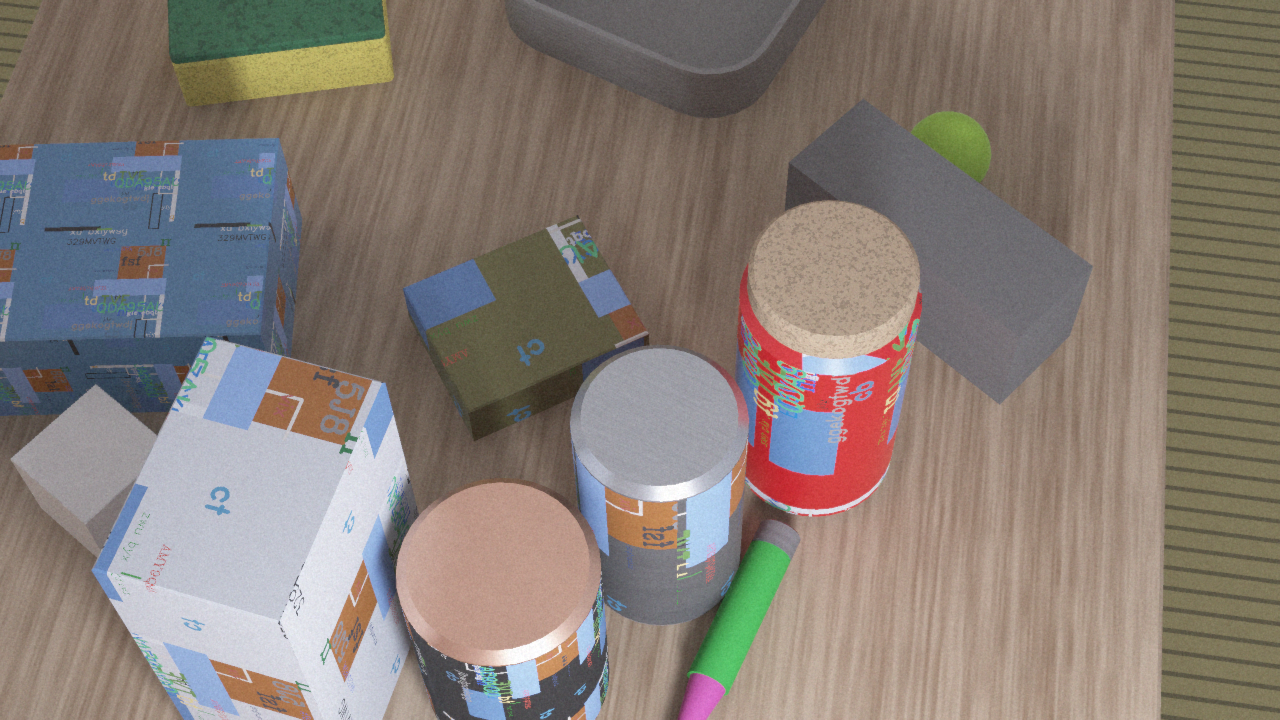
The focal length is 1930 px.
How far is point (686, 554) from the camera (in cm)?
73.8
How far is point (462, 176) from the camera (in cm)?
91.7
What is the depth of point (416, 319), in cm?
85.4
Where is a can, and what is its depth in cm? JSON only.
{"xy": [662, 479], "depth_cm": 69.6}
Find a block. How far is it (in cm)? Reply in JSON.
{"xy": [961, 245], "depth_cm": 82.4}
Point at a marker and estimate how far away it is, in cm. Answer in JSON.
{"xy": [738, 618], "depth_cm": 78.0}
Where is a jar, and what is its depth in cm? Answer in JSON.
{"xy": [825, 353], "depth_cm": 70.7}
